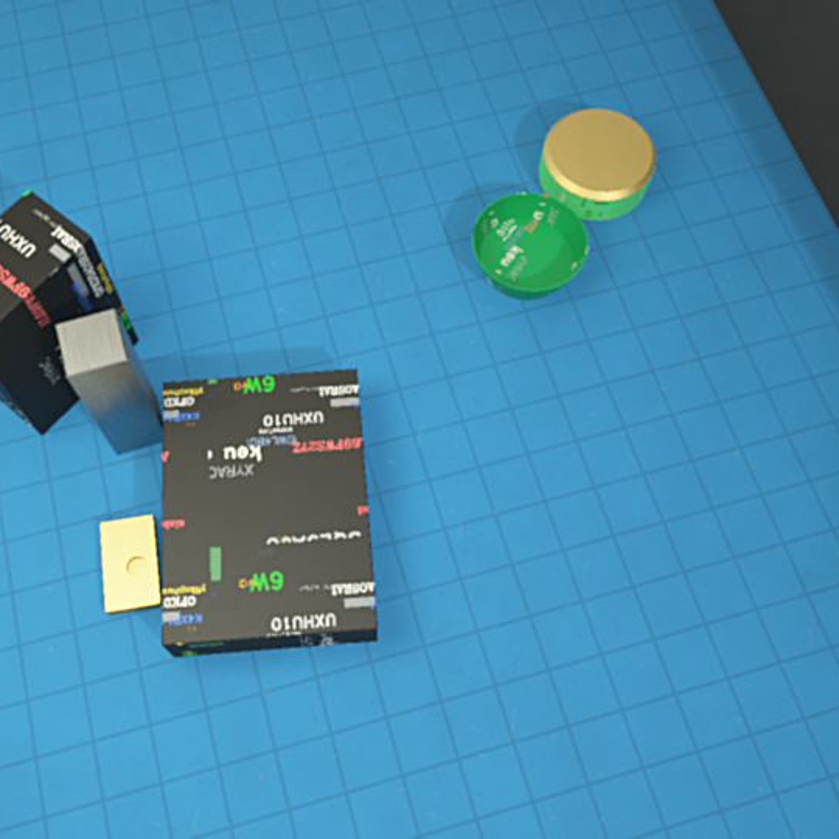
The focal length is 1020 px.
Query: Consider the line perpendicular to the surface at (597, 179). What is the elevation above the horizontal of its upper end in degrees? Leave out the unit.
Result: 90
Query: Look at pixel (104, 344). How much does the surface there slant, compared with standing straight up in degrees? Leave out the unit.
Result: 90
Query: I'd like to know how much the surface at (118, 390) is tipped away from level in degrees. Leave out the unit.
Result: 90
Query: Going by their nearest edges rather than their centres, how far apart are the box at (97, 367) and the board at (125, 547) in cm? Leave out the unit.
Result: 5.1
